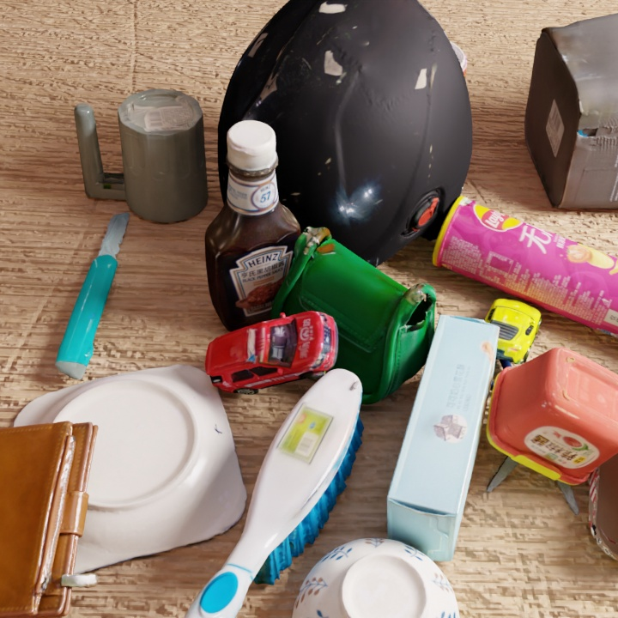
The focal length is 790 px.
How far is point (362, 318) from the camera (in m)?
0.611
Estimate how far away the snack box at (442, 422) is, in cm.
59.3
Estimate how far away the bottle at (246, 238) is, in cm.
64.3
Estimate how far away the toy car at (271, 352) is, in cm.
62.1
